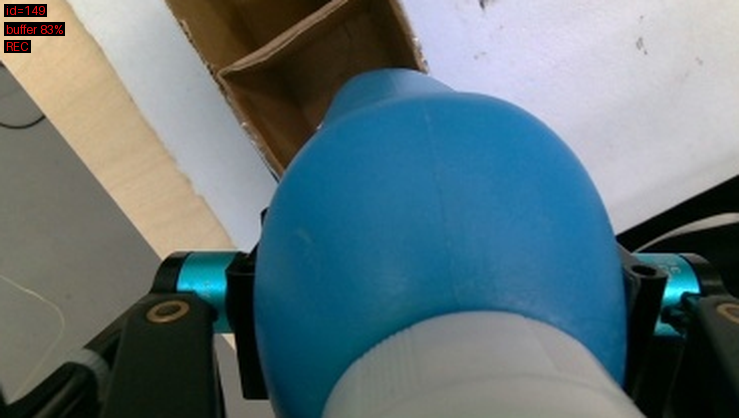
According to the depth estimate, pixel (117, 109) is 40.7 cm from the camera.
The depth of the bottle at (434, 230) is 6.7 cm.
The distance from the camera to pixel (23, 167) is 111.5 cm.
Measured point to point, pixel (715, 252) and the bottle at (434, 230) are 57.9 cm apart.
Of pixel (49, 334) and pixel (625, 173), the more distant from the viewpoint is pixel (49, 334).
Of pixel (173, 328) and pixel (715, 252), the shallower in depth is pixel (173, 328).
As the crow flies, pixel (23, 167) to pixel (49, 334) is 47.9 cm.
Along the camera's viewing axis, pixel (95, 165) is 42.5 cm out.
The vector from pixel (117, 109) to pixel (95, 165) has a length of 6.1 cm.
